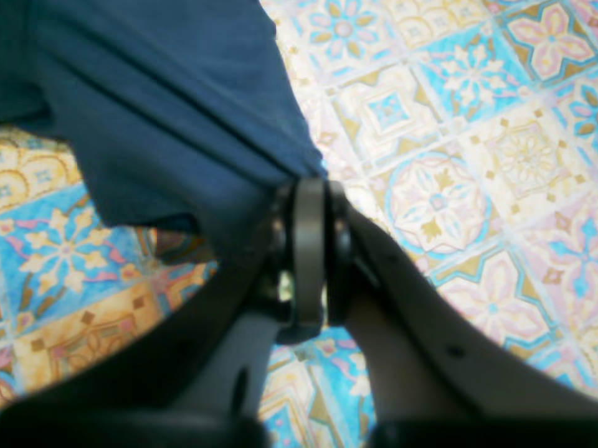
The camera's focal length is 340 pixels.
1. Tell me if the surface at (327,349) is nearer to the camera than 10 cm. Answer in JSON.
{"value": false}
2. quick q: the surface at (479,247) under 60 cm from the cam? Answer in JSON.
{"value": true}
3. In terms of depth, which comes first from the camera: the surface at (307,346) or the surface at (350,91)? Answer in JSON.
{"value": "surface at (307,346)"}
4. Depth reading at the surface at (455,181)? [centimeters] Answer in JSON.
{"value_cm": 27.3}
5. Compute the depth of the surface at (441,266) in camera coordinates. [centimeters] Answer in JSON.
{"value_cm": 25.7}
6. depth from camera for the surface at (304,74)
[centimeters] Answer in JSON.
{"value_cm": 29.5}
